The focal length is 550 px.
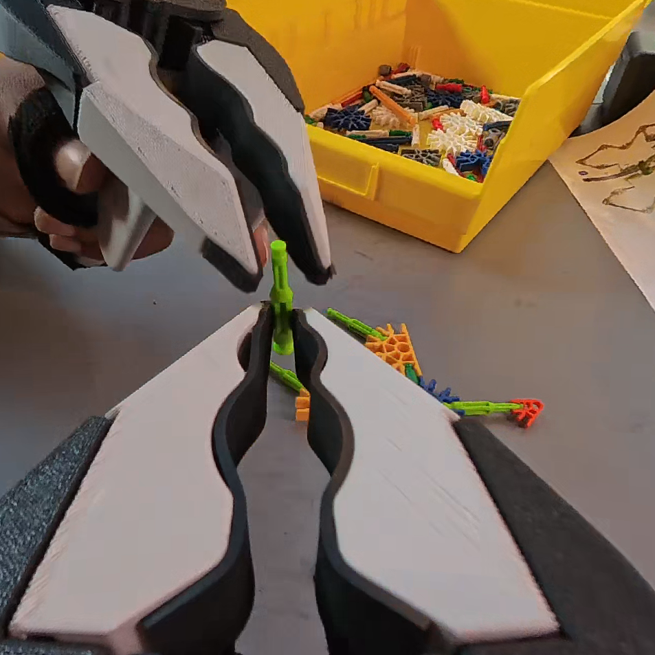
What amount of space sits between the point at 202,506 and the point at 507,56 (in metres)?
0.554

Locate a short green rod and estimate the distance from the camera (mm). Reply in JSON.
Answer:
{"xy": [280, 281], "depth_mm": 140}

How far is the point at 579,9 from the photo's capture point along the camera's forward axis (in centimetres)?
49.2

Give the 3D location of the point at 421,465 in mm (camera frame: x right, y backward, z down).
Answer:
(14, -87, 22)

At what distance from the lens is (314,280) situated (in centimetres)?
14.9

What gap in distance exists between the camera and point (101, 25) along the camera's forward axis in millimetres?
163

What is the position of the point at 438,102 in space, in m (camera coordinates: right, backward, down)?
(0.093, -0.513, -0.192)

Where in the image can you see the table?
[591, 508]

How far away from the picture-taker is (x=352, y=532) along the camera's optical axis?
0.243ft

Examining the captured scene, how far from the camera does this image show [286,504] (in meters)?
0.213

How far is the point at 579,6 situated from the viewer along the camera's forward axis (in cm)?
49.2

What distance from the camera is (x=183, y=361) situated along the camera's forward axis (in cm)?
10.9

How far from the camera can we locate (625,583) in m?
0.070
